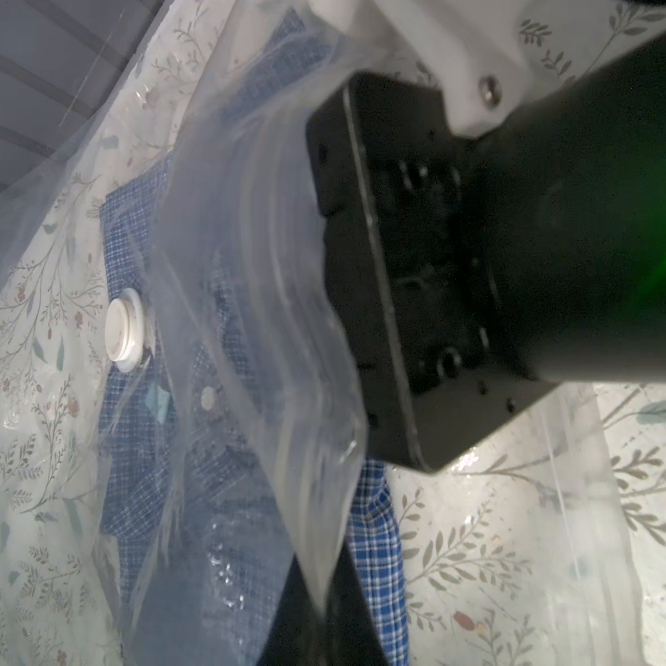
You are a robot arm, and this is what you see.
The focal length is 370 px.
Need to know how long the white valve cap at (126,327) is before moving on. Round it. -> Around 5cm
